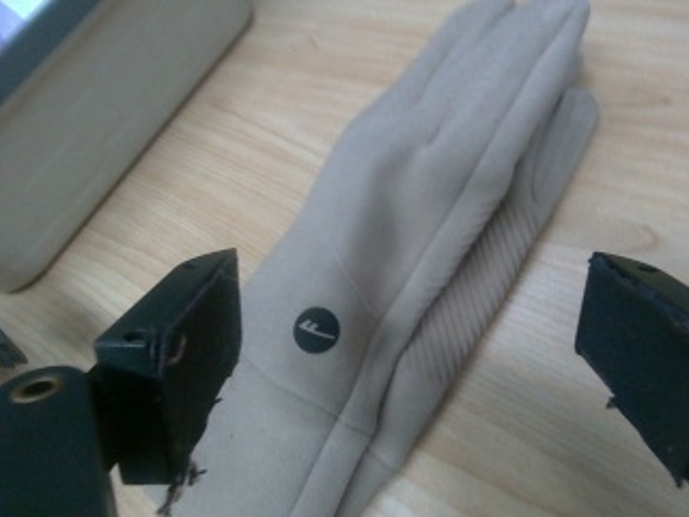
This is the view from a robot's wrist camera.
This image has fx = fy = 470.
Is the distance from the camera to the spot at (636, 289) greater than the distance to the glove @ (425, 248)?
nope

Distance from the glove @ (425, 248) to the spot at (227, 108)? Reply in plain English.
From the spot at (227, 108) to the glove @ (425, 248) it is 17.8 cm.

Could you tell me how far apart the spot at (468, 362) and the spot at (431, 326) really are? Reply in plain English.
A string stretched from the spot at (468, 362) to the spot at (431, 326) would measure 1.9 cm.

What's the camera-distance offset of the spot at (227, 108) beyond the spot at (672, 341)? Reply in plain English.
The difference in camera distance, the spot at (227, 108) minus the spot at (672, 341), is 21.8 cm.

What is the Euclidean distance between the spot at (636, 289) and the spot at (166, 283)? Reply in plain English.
The segment joining the spot at (636, 289) and the spot at (166, 283) has a length of 8.2 cm.

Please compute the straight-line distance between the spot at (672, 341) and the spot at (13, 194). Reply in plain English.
The spot at (13, 194) lies at a distance from the spot at (672, 341) of about 28.3 cm.

